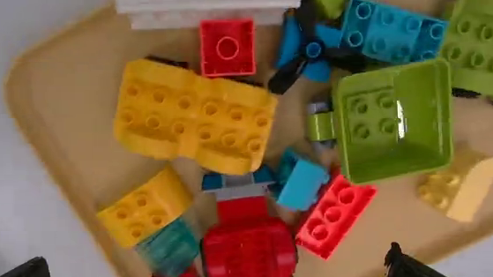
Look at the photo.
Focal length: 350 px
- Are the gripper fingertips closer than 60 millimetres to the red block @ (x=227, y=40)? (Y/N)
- N
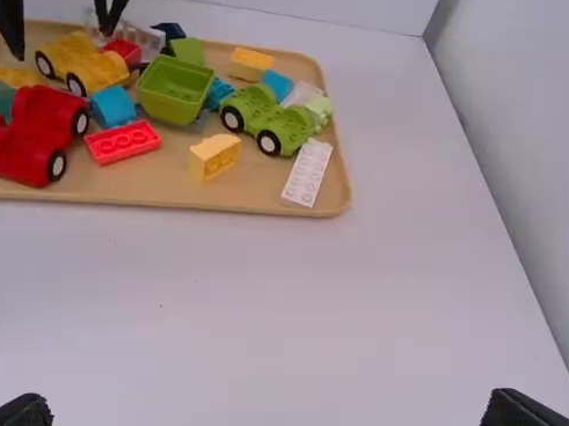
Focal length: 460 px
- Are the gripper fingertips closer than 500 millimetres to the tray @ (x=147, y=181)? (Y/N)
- Y
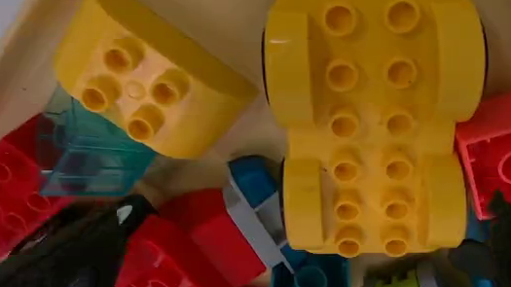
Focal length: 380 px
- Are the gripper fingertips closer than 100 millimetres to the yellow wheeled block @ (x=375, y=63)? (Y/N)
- Y
